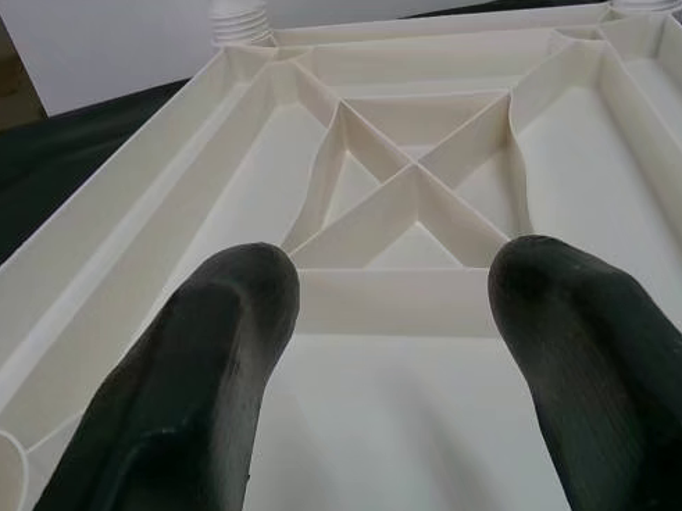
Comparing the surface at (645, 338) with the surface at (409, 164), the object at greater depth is the surface at (409, 164).
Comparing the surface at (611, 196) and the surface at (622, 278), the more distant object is the surface at (611, 196).
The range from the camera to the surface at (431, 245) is 242 millimeters.
